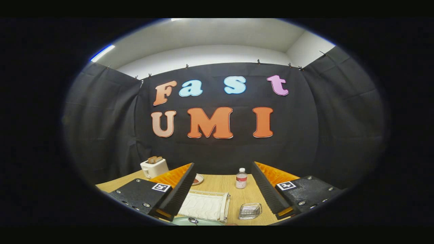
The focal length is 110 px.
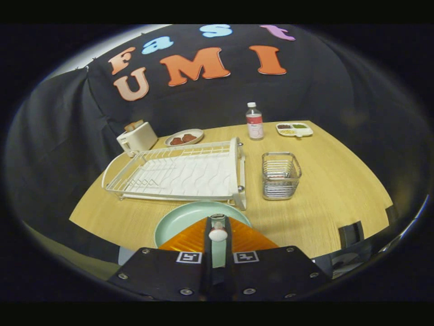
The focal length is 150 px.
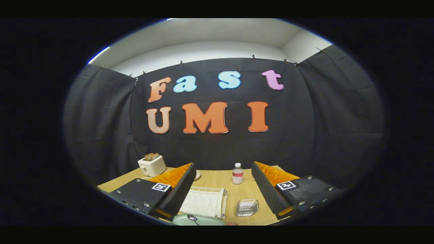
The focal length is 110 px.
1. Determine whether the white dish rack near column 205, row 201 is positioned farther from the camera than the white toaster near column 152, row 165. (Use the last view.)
no
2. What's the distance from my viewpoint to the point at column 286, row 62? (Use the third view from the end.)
1.032 meters
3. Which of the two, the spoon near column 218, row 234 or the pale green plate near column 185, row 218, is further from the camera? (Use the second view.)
the pale green plate
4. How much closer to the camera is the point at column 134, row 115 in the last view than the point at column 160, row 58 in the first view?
0.259 meters
